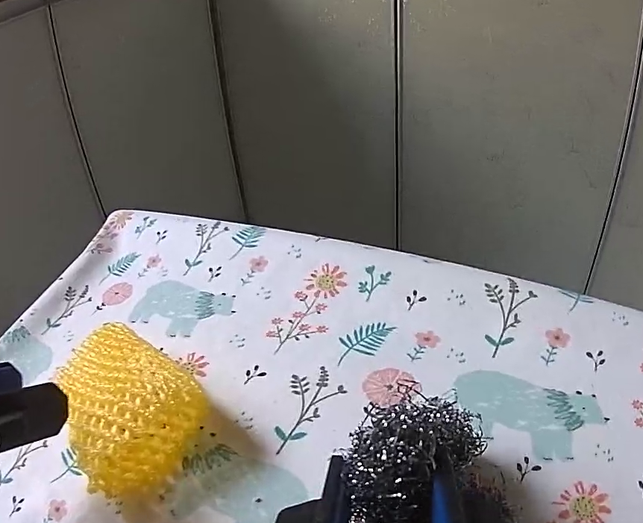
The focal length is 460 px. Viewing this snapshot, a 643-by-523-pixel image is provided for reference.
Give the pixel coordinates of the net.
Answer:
(133, 430)

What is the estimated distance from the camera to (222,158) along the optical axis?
991mm

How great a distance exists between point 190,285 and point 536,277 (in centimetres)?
76.3

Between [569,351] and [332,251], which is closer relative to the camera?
[569,351]

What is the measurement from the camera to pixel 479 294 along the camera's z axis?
210 mm

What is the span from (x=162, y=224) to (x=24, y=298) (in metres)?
0.469

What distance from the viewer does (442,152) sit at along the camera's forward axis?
798 millimetres

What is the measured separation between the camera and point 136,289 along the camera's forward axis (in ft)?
0.871

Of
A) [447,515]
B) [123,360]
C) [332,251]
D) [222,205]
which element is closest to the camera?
[447,515]

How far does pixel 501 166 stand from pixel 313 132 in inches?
14.49

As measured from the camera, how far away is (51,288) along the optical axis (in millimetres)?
271

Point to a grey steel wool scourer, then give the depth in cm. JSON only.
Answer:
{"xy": [409, 438], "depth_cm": 10.7}

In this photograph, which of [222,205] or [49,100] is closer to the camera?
[49,100]

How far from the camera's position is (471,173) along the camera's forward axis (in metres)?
0.792

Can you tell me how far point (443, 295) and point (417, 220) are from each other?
0.707 metres

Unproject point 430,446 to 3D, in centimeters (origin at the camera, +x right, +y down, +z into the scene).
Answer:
(2.7, 4.6, 10.5)

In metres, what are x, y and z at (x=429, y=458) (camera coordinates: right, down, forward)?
(0.026, 0.048, 0.103)

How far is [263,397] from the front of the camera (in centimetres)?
18.8

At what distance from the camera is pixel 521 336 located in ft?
0.630
